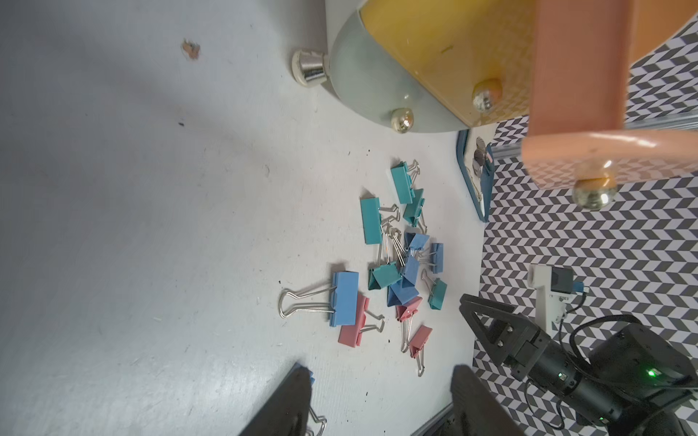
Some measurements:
### Would the blue clip near (345, 279) make it through a 0.013 m-wide passage? True or false?
false

